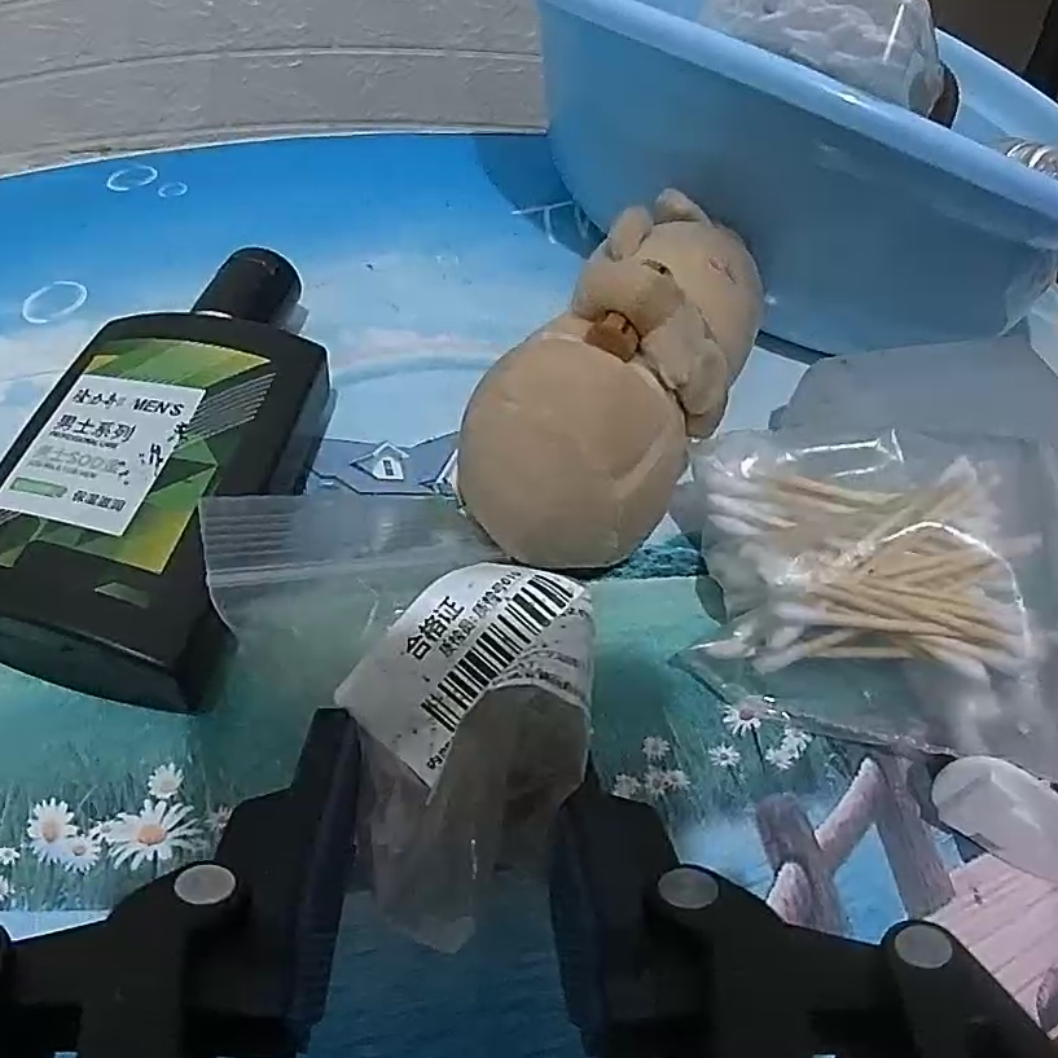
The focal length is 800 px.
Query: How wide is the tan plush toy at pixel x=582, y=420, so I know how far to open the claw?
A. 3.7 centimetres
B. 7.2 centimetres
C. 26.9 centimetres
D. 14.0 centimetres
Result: A.
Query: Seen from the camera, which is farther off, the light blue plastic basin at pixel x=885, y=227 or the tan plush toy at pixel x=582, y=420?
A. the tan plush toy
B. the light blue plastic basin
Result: B.
